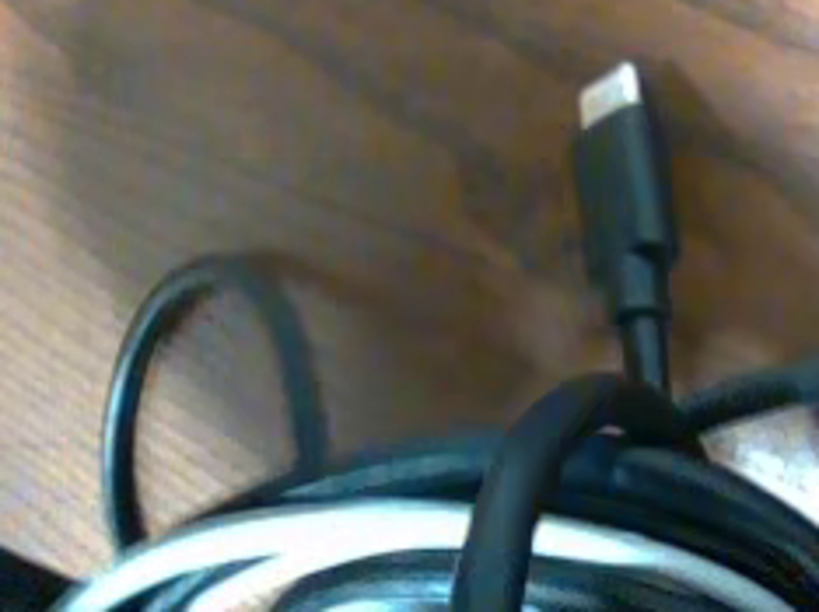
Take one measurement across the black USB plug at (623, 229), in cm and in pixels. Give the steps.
Physical span ≈ 1.1 cm
Edges: (581, 235), (675, 223)
Apparent span = √((675 - 581)² + (235 - 223)²) = 95 px
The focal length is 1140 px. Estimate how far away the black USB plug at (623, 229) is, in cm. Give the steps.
Depth = focal length × physical span / apparent span = 1140 × 1.1 / 95 = 13.2 cm
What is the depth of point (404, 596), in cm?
10.9
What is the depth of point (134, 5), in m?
0.17
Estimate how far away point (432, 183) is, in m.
0.15
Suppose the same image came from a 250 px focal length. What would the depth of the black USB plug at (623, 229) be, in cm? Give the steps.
Depth = focal length × physical span / apparent span = 250 × 1.1 / 95 = 2.9 cm
